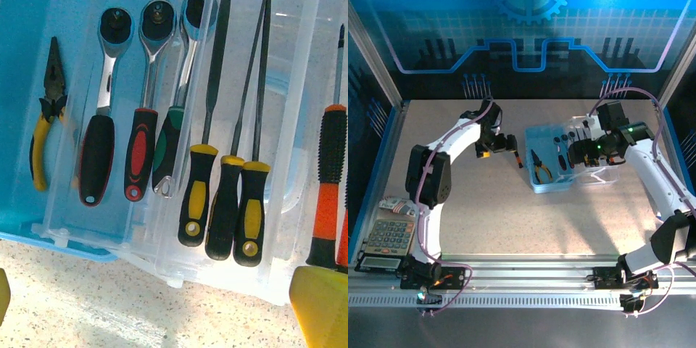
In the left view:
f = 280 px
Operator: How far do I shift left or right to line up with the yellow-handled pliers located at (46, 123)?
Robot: My estimate is 0.105 m left.
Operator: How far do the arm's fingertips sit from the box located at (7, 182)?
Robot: The gap is 0.251 m.
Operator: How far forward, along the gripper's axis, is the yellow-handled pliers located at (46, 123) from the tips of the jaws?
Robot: 0.220 m forward.
